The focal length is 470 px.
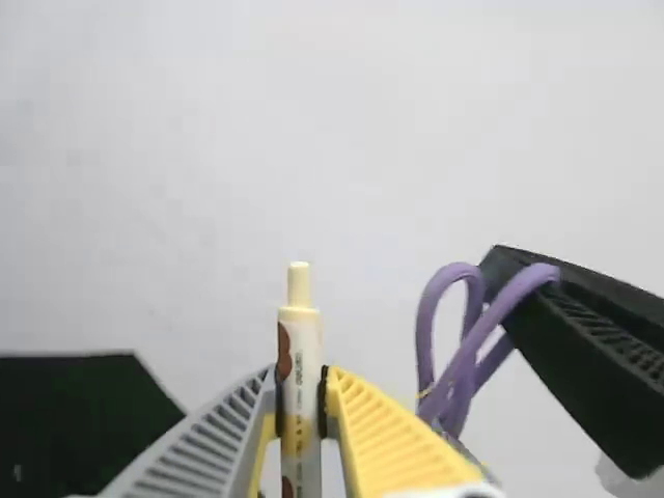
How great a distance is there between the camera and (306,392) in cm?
12.3
